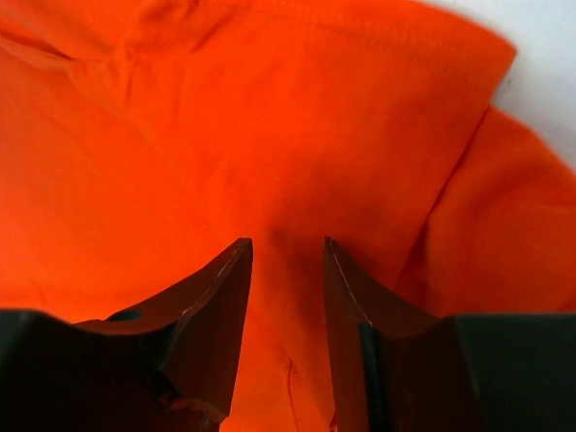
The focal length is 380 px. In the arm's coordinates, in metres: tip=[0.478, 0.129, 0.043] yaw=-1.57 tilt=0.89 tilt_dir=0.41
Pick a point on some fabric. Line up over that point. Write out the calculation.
Fabric: pixel (183, 110)
Where the gripper would land: (299, 242)
Error right in the image ≈ -0.060 m
Error up in the image ≈ 0.057 m
Image right, in the arm's axes = (cos(yaw), sin(yaw)) = (cos(-1.57), sin(-1.57)) = (0.001, -1.000)
Image up, in the arm's axes = (-sin(yaw), cos(yaw)) = (1.000, 0.001)
Move = error right × image right + error up × image up = -0.060 × (0.001, -1.000) + 0.057 × (1.000, 0.001) = (0.057, 0.060) m
Target = tip + move = (0.478, 0.129) + (0.057, 0.060) = (0.535, 0.189) m
Distance to move = √(0.057² + 0.060²) = 0.083 m
Lined up to begin with (within 0.02 m)? 0.083 ≥ 0.02, so no
